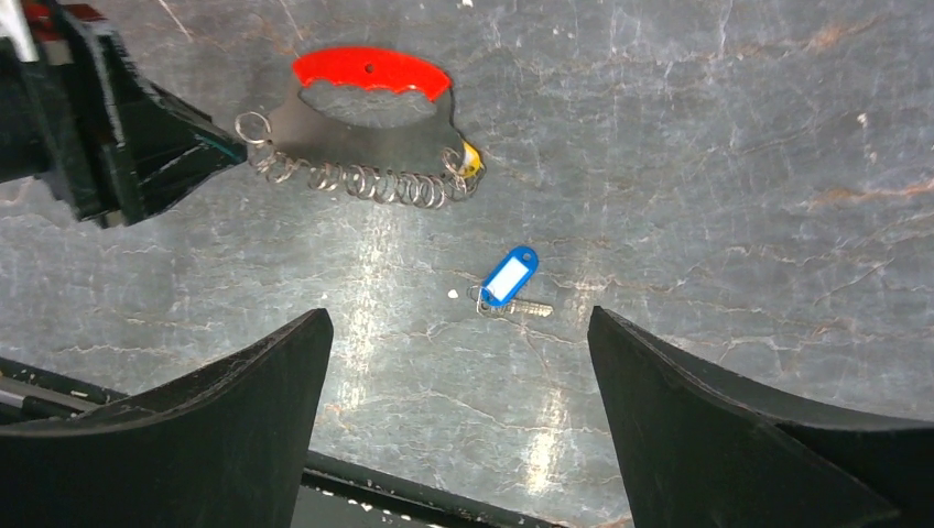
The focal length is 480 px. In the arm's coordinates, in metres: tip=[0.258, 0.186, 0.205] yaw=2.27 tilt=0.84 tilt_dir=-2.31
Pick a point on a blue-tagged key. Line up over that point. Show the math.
Blue-tagged key: at (510, 275)
Where the gripper would land: (502, 276)
Offset right in the image ≈ 0.005 m
Offset up in the image ≈ 0.001 m
Image right, in the arm's axes = (cos(yaw), sin(yaw)) = (cos(2.27), sin(2.27)) = (-0.644, 0.765)
Image up, in the arm's axes = (-sin(yaw), cos(yaw)) = (-0.765, -0.644)
Move = offset right × image right + offset up × image up = 0.005 × (-0.644, 0.765) + 0.001 × (-0.765, -0.644) = (-0.004, 0.003) m
New position = tip + move = (0.258, 0.186) + (-0.004, 0.003) = (0.254, 0.189) m
Distance to move = √((-0.004)² + 0.003²) = 0.005 m
Lined up already (within 0.02 m)? 0.005 < 0.02, so yes
